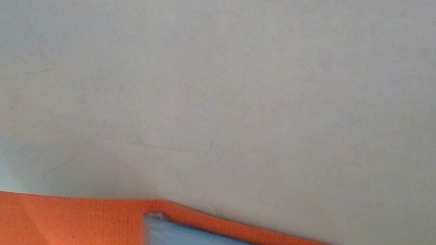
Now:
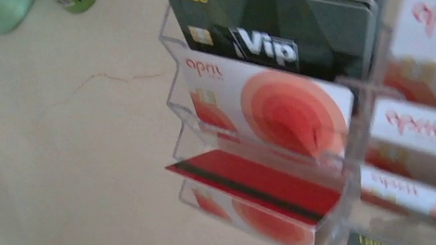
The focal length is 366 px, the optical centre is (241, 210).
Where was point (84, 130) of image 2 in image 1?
out of view
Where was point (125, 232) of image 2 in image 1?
[75, 74]
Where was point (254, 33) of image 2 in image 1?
out of view
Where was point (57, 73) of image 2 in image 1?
out of view
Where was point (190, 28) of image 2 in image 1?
out of view
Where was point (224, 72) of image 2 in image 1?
out of view
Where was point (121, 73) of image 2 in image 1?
out of view
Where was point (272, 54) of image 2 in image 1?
out of view
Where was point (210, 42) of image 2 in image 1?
out of view
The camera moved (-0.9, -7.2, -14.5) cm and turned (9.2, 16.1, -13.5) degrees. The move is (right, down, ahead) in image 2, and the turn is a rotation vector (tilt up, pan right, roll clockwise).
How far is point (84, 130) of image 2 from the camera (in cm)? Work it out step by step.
In image 1: out of view, so can't triangulate
Depth by eye ~ 30.8 cm
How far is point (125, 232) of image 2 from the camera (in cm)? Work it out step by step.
In image 1: (75, 74)
Lens distortion: small
With the camera's turn undone = (75, 74) rotated by (-9.2, -16.1, 13.5) degrees = (-18, 69)
Disparity in y = 69 - 232 = -163 px
Pixels from centre = 69 - 210 = -141 px
Depth = (focal length * move down - pixels from centre * move ahead) / disparity = (366 * (-7.2) - (-141) * (-14.5)) / (-163) = (-2635.2 - 2044.5) / (-163) = -4679.7 / (-163) = 28.7 cm
